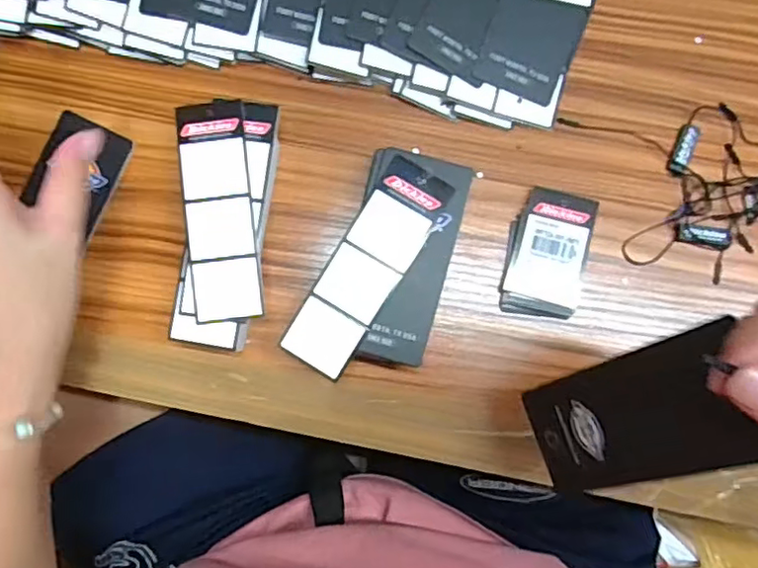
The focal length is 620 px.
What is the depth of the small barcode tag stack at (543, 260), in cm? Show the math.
Edges: (560, 191), (534, 316)
Physical size ≈ 7.2 cm
Size in pixels = √((560 − 534)² + (316 − 191)²) = 128 px
Distance = focal length × physical size ÷ size in pixels = 620 × 7.2 ÷ 128 = 34.9 cm
